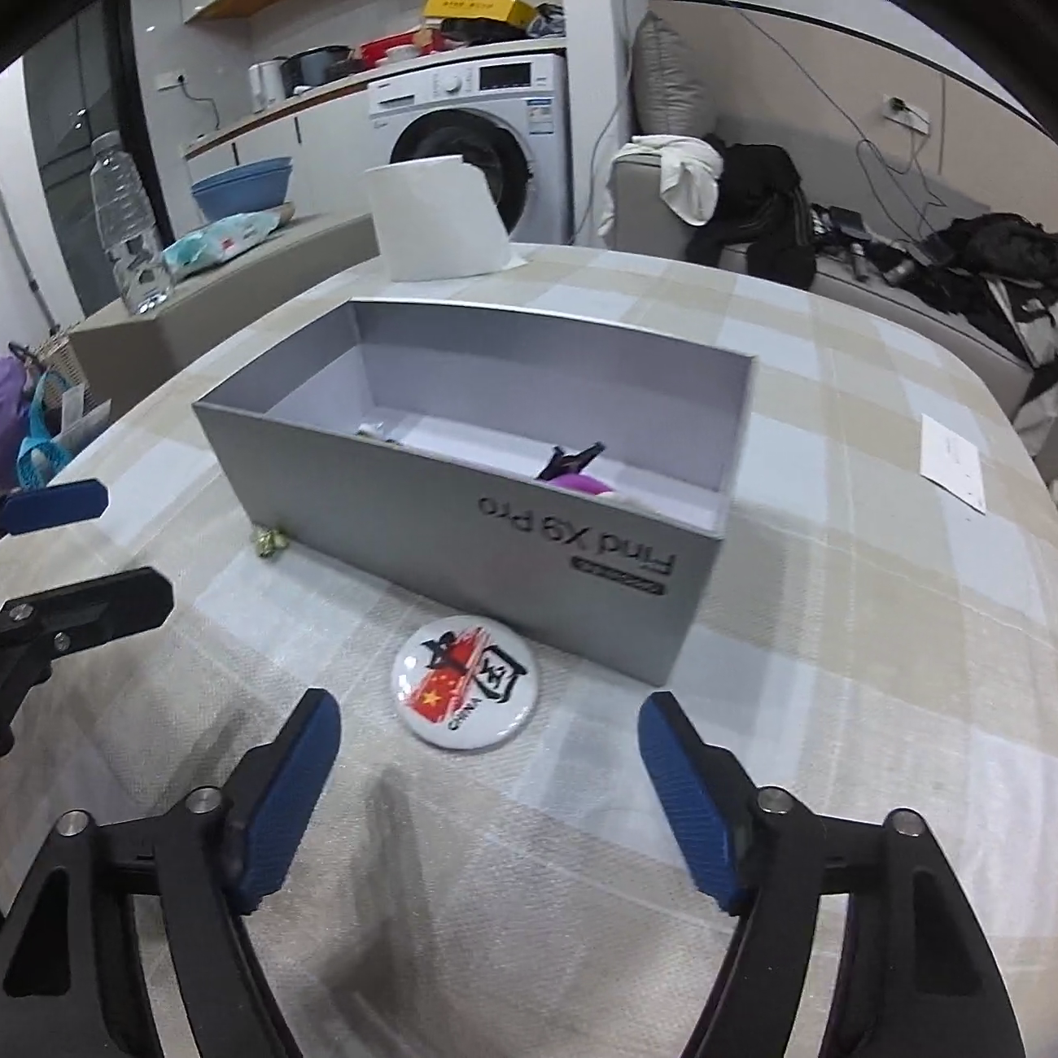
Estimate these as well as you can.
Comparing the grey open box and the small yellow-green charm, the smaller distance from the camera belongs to the grey open box.
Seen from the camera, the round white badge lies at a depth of 14 cm.
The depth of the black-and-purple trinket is 16 cm.
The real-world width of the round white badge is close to 4 cm.
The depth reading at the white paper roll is 37 cm.
